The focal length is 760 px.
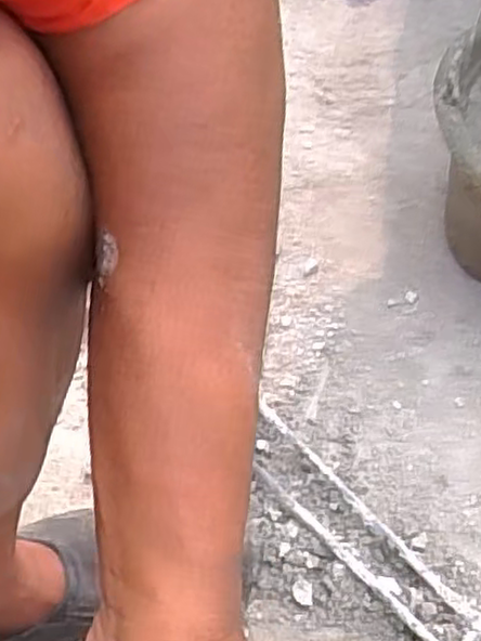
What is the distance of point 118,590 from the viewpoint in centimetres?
26.7

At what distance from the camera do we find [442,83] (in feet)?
2.232

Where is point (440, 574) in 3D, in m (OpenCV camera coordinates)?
(0.165, 0.209, 0.591)

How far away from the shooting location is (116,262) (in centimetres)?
27.1

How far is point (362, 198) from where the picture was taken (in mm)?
847

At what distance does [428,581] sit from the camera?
0.581 m

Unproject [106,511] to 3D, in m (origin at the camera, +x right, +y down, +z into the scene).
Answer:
(-0.049, 0.071, 0.277)

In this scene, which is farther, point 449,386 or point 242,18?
point 449,386

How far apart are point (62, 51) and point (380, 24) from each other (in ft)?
2.801

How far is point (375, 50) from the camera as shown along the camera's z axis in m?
0.988

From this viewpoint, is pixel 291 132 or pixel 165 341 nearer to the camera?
pixel 165 341

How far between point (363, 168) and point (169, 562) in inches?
26.92

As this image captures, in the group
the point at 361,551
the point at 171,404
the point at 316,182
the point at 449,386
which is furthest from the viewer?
the point at 316,182

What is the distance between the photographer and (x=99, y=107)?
0.841ft

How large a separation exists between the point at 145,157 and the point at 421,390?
1.655 feet

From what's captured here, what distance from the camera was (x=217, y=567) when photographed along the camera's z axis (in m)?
0.256

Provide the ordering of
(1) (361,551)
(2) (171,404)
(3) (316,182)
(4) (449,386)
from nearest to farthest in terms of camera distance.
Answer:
(2) (171,404), (1) (361,551), (4) (449,386), (3) (316,182)

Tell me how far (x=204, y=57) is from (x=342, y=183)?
2.053 ft

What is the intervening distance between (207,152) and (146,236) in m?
0.034

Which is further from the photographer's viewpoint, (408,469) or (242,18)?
(408,469)

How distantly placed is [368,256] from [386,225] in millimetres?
47

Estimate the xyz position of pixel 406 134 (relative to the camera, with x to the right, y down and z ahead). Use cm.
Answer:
(19.5, -21.2, 90.1)

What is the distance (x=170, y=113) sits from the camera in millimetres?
252
